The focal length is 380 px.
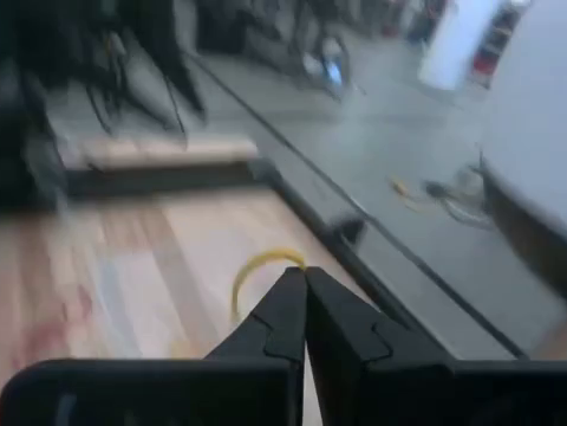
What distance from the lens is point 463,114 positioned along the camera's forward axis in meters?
4.867

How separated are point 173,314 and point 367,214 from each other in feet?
7.080

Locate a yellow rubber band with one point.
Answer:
(264, 271)

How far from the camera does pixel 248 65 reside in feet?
15.005

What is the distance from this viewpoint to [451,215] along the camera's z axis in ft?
8.841

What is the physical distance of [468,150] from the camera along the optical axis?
12.650ft

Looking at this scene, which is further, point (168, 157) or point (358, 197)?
point (358, 197)

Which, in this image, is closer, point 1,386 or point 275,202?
point 1,386

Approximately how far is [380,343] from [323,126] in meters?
3.553

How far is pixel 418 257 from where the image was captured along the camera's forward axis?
7.156 ft

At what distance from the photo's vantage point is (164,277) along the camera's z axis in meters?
0.413

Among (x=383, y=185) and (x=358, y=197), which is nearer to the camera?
(x=358, y=197)

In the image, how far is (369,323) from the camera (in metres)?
0.072

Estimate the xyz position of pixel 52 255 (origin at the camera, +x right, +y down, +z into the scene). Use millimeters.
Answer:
(-245, 45, 396)

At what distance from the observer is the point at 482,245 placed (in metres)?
2.463

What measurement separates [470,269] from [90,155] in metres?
2.177

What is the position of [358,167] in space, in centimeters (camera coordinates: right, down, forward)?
(56.9, -34.7, 297.0)

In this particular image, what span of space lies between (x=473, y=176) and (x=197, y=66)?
9.550 ft
